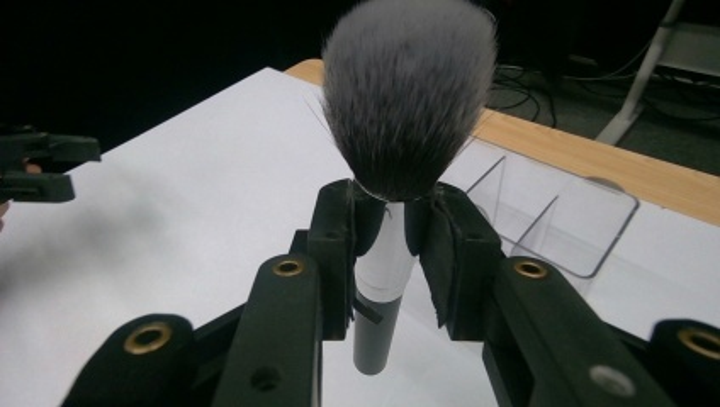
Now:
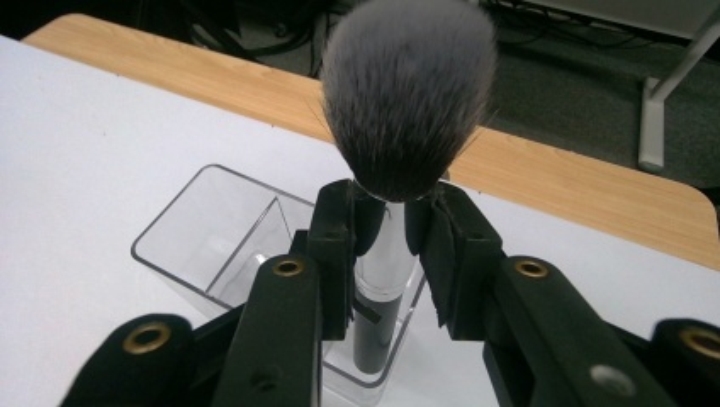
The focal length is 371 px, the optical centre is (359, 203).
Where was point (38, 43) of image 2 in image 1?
[291, 75]
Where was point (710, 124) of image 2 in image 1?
out of view
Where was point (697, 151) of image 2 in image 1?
out of view
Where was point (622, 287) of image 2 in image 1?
out of view
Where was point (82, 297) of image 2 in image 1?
hidden
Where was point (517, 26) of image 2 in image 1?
[696, 102]
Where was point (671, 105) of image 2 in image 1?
out of view
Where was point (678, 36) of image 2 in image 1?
out of view
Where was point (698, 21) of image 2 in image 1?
out of view
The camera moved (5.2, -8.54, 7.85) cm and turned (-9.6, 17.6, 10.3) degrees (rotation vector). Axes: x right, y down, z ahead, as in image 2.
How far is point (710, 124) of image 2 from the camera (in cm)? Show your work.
In image 1: out of view, so can't triangulate
Depth by eye ≈ 134.9 cm
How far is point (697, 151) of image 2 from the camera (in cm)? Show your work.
In image 1: out of view, so can't triangulate
Depth by eye ≈ 127.4 cm
